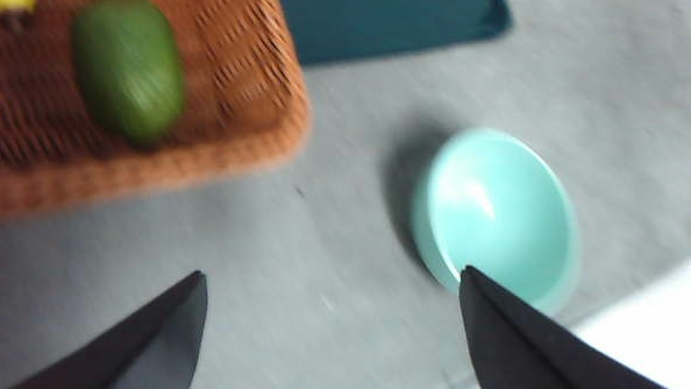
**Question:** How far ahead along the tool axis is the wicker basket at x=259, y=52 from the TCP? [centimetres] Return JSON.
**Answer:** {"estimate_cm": 21.0}

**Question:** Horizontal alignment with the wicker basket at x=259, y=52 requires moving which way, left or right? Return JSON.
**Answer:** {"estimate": "left"}

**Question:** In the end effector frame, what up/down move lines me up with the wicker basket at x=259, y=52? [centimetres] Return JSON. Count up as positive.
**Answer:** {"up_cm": 1.9}

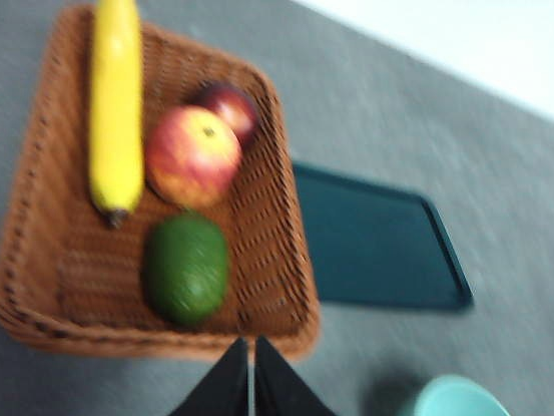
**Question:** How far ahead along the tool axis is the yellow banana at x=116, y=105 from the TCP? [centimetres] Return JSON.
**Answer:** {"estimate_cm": 24.1}

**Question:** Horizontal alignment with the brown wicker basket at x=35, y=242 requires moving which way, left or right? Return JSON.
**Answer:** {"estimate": "left"}

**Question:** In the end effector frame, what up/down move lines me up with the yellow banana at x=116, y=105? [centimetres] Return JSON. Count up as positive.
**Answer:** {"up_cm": 4.7}

